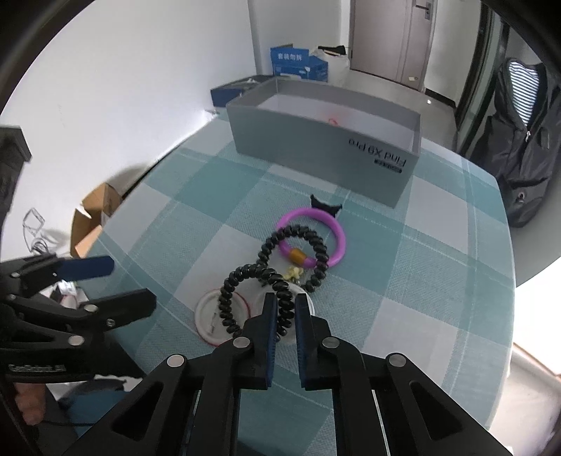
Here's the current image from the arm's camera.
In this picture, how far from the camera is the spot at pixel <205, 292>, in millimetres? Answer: 152
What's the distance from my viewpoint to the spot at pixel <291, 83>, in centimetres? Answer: 21.3
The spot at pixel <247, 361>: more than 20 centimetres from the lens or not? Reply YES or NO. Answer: NO
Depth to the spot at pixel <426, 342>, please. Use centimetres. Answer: 12.1
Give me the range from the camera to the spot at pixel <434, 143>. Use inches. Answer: 9.3
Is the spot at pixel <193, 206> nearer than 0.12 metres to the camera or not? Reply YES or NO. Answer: NO
